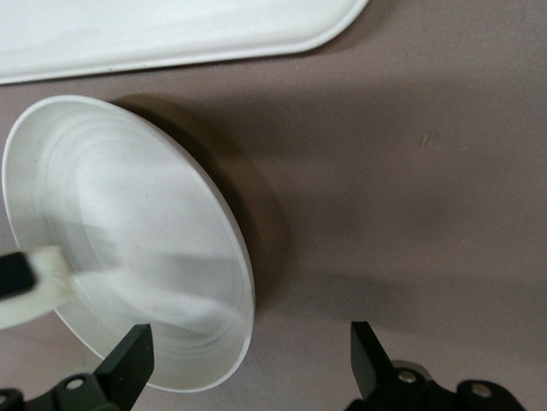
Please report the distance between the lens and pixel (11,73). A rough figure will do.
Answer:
That's 217 mm.
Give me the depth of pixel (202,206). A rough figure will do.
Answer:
Around 191 mm.
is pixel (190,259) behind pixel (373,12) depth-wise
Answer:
Yes.
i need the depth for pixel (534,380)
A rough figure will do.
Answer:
Pixel (534,380) sits about 147 mm away.
